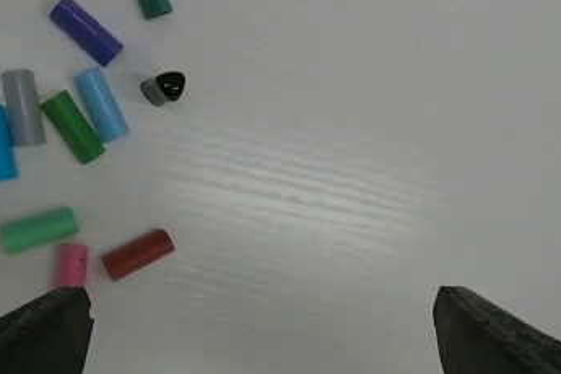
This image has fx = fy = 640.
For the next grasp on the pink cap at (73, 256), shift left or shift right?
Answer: Left
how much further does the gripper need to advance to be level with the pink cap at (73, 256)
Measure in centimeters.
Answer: 7.9 cm
